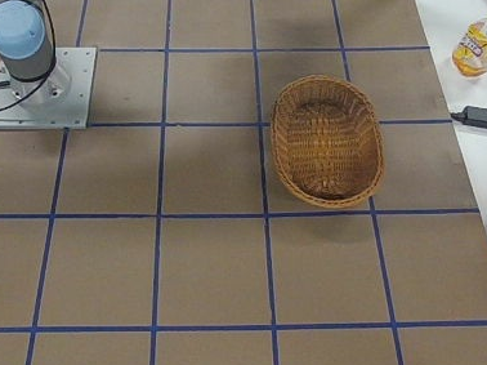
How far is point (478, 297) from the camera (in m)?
0.97
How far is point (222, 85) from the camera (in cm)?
123.4
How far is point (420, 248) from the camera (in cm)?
102.1
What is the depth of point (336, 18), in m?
1.35
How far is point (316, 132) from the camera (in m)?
1.15
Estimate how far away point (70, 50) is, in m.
1.28
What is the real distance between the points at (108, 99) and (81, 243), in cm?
38.0
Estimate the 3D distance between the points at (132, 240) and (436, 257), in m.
0.65
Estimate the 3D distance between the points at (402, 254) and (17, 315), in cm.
80.6
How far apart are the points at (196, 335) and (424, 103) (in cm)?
79.2
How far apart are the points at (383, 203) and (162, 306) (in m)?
0.54
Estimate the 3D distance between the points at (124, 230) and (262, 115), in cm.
43.8
